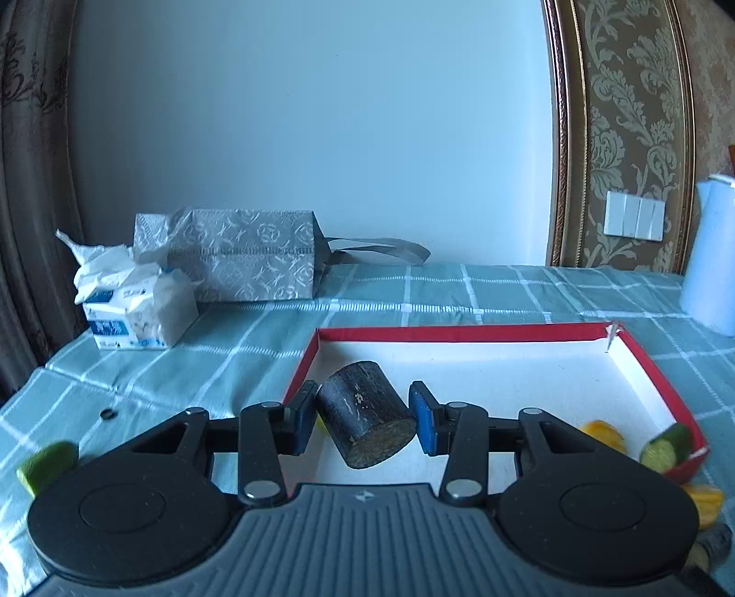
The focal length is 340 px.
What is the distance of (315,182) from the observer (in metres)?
0.684

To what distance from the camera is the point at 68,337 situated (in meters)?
0.681

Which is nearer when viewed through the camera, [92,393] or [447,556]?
[447,556]

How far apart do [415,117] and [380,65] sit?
5.23 inches

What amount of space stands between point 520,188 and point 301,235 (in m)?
0.465

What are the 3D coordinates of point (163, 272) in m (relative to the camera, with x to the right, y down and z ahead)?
(-0.244, -0.041, 0.368)

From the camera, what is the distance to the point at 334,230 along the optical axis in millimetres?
722

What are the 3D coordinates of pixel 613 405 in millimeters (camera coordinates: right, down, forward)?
(222, 88, 238)

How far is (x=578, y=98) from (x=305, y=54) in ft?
1.809

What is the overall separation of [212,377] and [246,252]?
0.199 m

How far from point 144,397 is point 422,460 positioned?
0.866ft

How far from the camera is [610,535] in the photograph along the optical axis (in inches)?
1.50

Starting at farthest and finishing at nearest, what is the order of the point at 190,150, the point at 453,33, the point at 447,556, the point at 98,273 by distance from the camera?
the point at 190,150, the point at 453,33, the point at 98,273, the point at 447,556

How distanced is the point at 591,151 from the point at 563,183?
10.0 centimetres

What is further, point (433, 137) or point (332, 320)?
point (433, 137)

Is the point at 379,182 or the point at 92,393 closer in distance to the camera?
the point at 92,393

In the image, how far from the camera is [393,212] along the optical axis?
2.263 ft

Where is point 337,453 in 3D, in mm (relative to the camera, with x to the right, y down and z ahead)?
(-19, 105, 230)

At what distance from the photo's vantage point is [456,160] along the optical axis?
0.623 metres

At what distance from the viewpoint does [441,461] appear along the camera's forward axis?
0.217 metres

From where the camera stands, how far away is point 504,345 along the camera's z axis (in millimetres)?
320

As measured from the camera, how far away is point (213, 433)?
8.6 centimetres

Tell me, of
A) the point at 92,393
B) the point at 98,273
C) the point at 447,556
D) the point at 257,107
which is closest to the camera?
the point at 447,556
